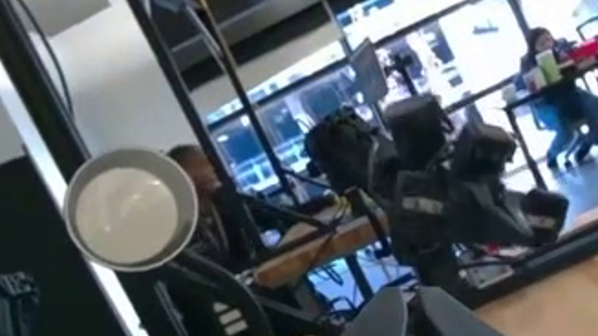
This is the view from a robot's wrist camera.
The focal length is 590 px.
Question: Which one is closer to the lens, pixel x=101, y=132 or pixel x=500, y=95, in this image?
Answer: pixel x=101, y=132

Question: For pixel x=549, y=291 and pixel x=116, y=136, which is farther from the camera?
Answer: pixel x=116, y=136

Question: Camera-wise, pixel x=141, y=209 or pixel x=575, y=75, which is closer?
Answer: pixel x=141, y=209

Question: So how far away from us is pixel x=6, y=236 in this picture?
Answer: 2.75 m

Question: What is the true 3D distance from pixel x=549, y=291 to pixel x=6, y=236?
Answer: 2.62 m

